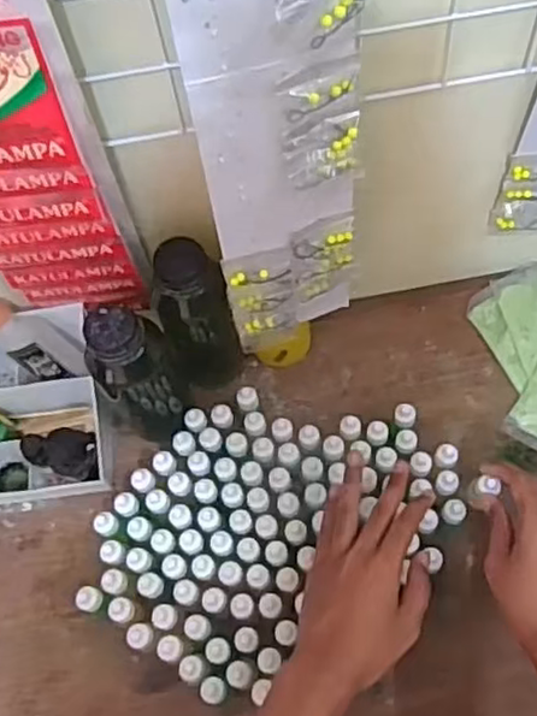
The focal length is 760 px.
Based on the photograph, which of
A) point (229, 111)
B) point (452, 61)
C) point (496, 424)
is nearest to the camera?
point (229, 111)

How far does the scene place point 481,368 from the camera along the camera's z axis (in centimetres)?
71.0

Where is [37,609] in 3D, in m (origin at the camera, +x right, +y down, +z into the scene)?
(-0.194, 0.212, 0.664)

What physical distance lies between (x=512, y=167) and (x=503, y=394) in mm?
216

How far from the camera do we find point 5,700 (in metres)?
0.640

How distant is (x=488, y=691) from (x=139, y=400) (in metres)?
0.367

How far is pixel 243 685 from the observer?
58.3 centimetres

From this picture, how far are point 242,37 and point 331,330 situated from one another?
395 millimetres

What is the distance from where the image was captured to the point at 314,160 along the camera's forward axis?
467 millimetres

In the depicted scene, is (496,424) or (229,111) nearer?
(229,111)

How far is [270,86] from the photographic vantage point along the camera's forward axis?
413 mm

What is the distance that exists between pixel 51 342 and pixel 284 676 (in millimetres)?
343

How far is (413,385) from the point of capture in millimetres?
713

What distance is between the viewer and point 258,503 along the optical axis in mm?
637

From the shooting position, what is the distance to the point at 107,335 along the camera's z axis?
55.3cm

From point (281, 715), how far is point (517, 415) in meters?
0.347

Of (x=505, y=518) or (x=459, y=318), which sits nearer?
(x=505, y=518)

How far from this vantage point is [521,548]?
1.741 feet

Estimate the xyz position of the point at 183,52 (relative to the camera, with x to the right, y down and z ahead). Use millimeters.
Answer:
(-43, -155, 381)

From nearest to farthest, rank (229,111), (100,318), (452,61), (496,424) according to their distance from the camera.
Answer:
(229,111)
(452,61)
(100,318)
(496,424)

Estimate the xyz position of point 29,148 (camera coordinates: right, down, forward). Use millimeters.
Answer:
(-138, -122, 445)

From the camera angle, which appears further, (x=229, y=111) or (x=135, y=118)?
(x=135, y=118)

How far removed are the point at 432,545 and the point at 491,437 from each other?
128 mm
